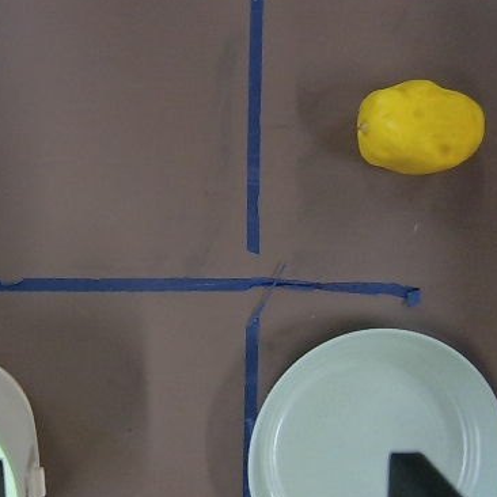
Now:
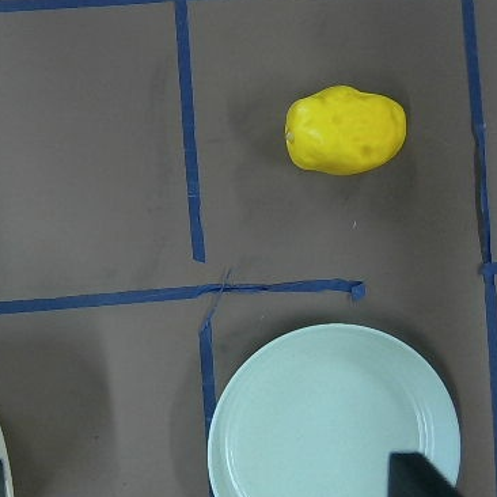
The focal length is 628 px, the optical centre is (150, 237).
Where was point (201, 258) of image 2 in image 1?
[255, 250]
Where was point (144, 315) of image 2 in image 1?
[191, 305]
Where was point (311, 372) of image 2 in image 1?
[361, 378]
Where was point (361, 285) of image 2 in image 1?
[417, 292]
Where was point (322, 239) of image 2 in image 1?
[382, 240]
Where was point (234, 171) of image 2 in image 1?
[297, 161]
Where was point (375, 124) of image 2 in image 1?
[456, 122]
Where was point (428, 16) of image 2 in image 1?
out of view
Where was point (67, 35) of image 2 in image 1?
[135, 1]
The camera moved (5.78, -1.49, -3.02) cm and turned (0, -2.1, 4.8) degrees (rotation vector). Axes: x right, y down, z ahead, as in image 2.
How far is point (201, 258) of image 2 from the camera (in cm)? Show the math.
Same point in image 1: (255, 250)
Lens distortion: small
Without the rotation = (255, 250) rotated by (0, 2.1, -4.8) degrees = (280, 240)
Disparity in x = 280 − 201 = 79 px
Pixels from centre = 280 − 150 = 130 px
Depth = (focal length × move right − pixels from centre × move ahead) / disparity = (628 × 5.78 − 130 × (-3.02)) / 79 = (3629.84 − (-392.6)) / 79 = 4022.44 / 79 = 50.9 cm
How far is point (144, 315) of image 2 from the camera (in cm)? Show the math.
Same point in image 1: (191, 305)
Lens distortion: small
Without the rotation = (191, 305) rotated by (0, 2.1, -4.8) degrees = (220, 301)
Disparity in x = 220 − 144 = 76 px
Pixels from centre = 220 − 150 = 70 px
Depth = (focal length × move right − pixels from centre × move ahead) / disparity = (628 × 5.78 − 70 × (-3.02)) / 76 = (3629.84 − (-211.4)) / 76 = 3841.24 / 76 = 50.5 cm
